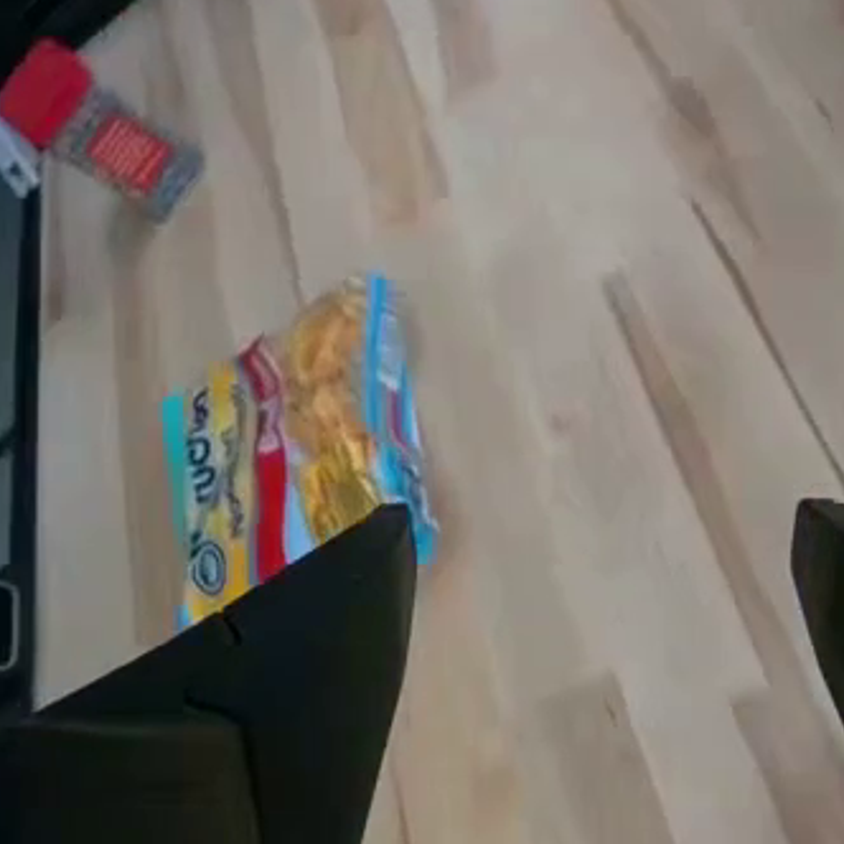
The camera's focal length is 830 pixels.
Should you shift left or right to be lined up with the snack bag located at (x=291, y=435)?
left
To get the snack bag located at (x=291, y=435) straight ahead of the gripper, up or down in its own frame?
down
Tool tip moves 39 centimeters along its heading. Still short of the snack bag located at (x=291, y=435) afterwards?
no
